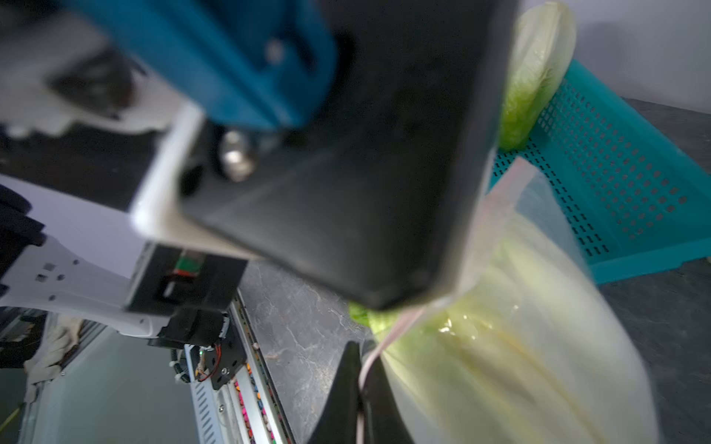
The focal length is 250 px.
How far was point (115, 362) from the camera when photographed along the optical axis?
58.3 centimetres

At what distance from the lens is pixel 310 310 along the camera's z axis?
0.443 metres

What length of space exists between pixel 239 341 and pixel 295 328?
0.386ft

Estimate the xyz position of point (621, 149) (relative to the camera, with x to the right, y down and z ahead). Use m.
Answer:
(0.305, -0.072, 0.287)

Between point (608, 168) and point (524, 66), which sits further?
point (524, 66)

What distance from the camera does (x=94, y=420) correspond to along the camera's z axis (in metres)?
0.524

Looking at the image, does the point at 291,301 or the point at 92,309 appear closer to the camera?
the point at 92,309

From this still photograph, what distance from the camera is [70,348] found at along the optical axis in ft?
2.203

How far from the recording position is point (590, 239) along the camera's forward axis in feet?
1.075

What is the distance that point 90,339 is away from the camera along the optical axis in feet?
2.177

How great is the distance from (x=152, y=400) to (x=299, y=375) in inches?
13.23

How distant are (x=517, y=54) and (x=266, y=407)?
1.998 feet

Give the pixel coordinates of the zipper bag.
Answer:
(500, 200)

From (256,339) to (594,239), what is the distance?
547 mm

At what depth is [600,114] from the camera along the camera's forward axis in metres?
0.306

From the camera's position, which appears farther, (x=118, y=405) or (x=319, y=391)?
(x=118, y=405)

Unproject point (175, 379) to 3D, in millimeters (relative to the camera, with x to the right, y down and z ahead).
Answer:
(-356, 299, 487)

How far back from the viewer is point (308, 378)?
0.389m
